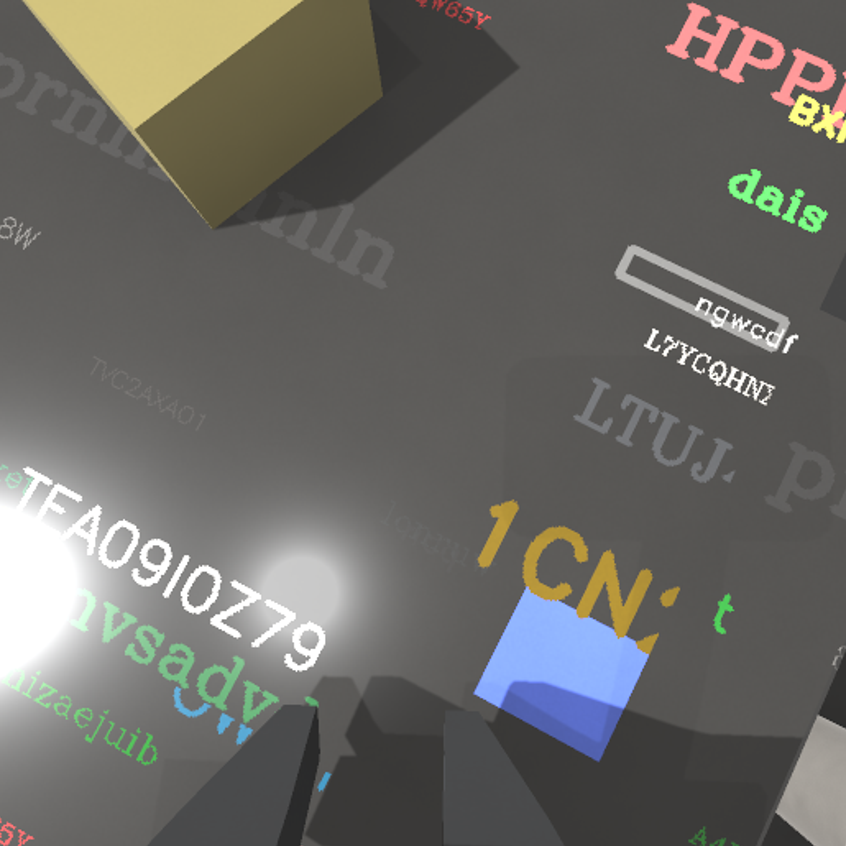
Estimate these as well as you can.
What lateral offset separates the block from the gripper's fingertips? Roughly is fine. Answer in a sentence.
Seen from the wrist camera, the block is offset from the fingertips by 3 cm to the left.
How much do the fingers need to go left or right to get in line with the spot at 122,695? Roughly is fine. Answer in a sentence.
To be in line with the spot at 122,695, the fingertips should slide 5 cm to the left.
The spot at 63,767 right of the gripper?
no
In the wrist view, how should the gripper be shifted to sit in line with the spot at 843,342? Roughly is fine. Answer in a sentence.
The gripper is lined up with the spot at 843,342 once it moves 9 cm to the right and 6 cm up.
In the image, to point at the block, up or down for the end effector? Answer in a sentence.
In the camera picture, the jaws need to travel toward the block by going up.
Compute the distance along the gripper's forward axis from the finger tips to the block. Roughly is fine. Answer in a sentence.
Moving straight along its axis, the tool tip reaches the level of the block after 4 cm.
